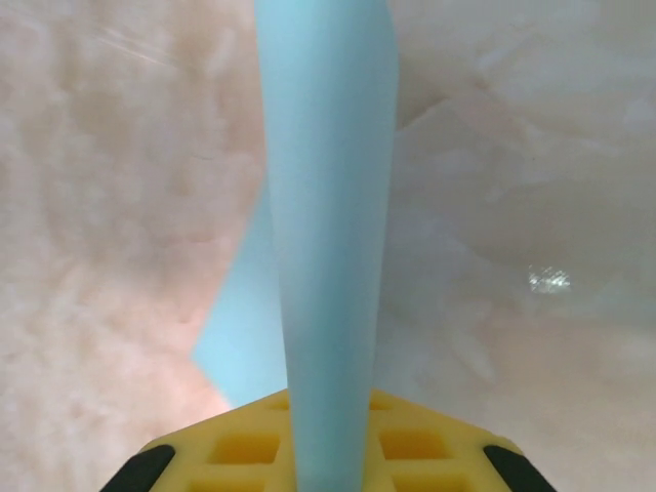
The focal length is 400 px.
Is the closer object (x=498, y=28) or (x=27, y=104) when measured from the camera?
(x=498, y=28)

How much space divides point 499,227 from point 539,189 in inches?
0.65

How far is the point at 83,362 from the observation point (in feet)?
0.914

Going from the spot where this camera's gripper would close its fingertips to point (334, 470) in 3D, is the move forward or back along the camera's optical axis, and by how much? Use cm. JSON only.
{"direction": "back", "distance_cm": 3.9}

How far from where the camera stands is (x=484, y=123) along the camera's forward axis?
13.3cm

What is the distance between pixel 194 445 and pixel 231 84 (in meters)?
0.173

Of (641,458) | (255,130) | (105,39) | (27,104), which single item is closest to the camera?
(641,458)

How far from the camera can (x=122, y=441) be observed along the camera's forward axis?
25.4 centimetres

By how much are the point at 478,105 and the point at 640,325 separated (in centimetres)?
8.2

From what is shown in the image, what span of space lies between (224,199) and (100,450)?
20.3 centimetres

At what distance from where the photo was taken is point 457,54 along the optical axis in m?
0.137

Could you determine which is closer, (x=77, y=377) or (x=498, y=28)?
(x=498, y=28)

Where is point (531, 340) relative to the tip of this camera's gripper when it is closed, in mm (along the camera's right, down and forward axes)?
(64, -7, 34)

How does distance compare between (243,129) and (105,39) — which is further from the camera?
(105,39)

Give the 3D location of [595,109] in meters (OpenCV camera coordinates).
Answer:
(0.078, -0.041, 0.116)

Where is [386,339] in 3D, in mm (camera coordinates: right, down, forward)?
(22, 34, 153)

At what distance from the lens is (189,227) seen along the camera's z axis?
0.213 metres

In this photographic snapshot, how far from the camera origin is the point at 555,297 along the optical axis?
12.3 centimetres

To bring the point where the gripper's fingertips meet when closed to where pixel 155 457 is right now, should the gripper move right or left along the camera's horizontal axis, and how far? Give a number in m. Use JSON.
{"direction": "left", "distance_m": 0.027}

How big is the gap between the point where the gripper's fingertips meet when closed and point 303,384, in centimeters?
4.3

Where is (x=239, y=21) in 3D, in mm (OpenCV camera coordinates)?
(-42, -109, 190)

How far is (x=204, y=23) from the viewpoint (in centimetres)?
20.3

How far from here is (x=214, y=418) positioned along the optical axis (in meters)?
0.073

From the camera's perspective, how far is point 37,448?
322 mm

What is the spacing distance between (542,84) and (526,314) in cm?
7.2

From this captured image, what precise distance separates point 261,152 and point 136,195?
100mm

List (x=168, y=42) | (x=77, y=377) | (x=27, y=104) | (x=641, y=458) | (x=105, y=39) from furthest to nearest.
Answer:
(x=27, y=104) → (x=77, y=377) → (x=105, y=39) → (x=168, y=42) → (x=641, y=458)
